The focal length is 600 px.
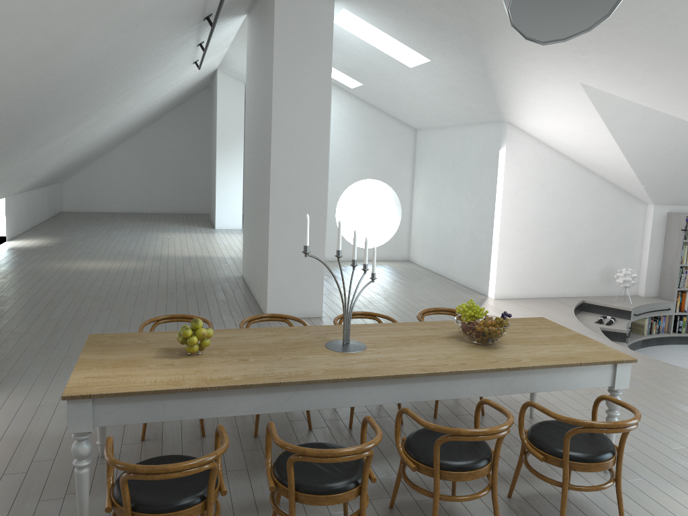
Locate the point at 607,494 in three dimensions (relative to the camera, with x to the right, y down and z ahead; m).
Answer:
(1.62, 1.56, 3.67)

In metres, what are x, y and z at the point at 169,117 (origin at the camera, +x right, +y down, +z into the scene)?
(-5.55, -3.91, 18.95)

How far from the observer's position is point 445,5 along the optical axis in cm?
583

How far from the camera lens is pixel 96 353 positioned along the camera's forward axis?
345 cm

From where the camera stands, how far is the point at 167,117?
18930 mm

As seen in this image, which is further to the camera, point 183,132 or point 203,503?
point 183,132

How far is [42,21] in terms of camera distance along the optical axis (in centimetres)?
372

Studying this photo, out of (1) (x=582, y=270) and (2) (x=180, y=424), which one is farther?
(1) (x=582, y=270)

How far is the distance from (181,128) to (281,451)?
16576 millimetres

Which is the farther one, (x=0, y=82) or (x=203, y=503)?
(x=0, y=82)

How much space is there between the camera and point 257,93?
26.7 ft

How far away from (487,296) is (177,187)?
42.7 feet

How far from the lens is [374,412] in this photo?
4.72 metres

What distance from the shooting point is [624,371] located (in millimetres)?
3791

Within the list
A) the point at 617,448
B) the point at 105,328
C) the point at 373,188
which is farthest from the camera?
the point at 373,188

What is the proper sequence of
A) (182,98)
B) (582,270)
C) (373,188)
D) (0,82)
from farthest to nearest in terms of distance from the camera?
1. (373,188)
2. (182,98)
3. (582,270)
4. (0,82)

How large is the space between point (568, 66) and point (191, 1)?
3.79m

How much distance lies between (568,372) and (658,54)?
293 centimetres

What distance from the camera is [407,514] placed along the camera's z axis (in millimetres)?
3365

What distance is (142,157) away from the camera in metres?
18.9

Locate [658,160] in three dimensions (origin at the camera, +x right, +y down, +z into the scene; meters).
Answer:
(4.21, -1.07, 7.96)

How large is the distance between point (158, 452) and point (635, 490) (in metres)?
3.07

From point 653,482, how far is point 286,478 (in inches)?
99.6
